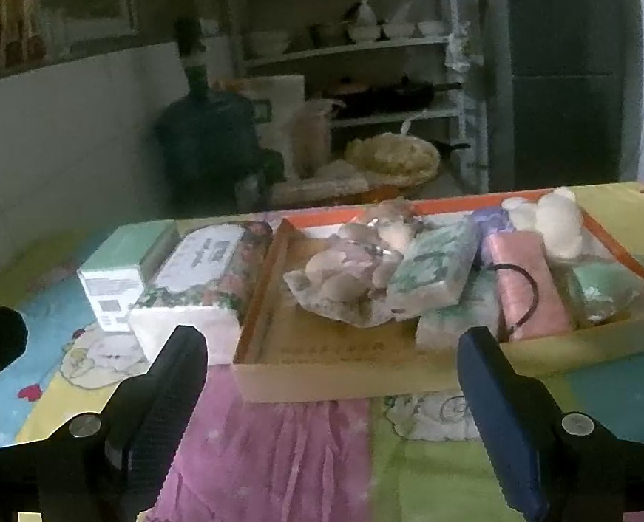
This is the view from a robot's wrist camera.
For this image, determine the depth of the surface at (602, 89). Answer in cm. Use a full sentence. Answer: Looking through the camera, the surface at (602, 89) is about 168.3cm away.
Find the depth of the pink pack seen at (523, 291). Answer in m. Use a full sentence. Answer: The z-distance from the camera to the pink pack seen at (523, 291) is 0.277m.
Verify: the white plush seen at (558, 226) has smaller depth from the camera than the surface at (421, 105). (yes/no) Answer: Yes.
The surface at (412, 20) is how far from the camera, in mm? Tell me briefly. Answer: The surface at (412, 20) sits 1949mm from the camera.
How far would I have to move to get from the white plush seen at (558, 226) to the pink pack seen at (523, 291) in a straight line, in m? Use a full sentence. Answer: A straight line from the white plush seen at (558, 226) to the pink pack seen at (523, 291) would be 0.064m long.
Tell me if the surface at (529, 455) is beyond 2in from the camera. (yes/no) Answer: Yes.
